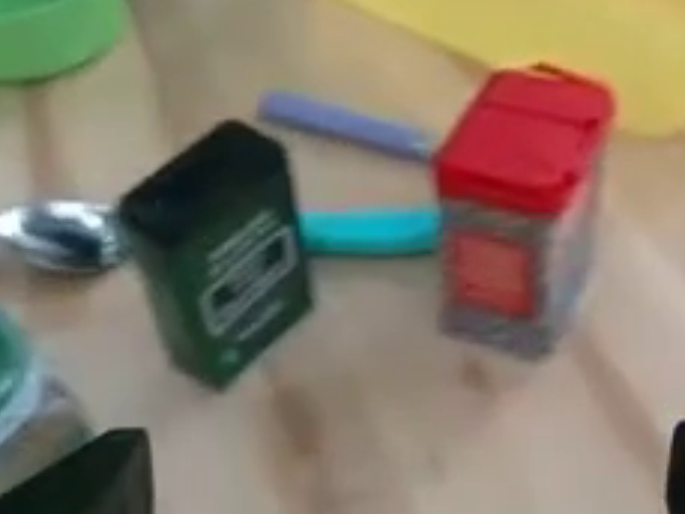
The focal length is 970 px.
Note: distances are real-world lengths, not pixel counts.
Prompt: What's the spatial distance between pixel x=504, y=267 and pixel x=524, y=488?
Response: 0.076 metres

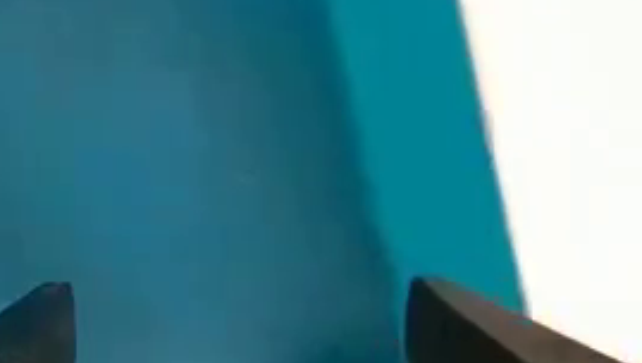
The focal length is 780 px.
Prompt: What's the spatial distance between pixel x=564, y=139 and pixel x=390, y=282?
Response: 0.080 metres

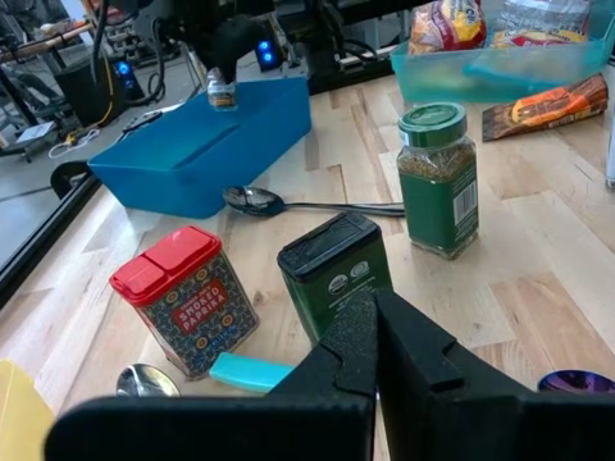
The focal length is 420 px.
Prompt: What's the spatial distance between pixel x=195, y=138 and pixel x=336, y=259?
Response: 0.479 metres

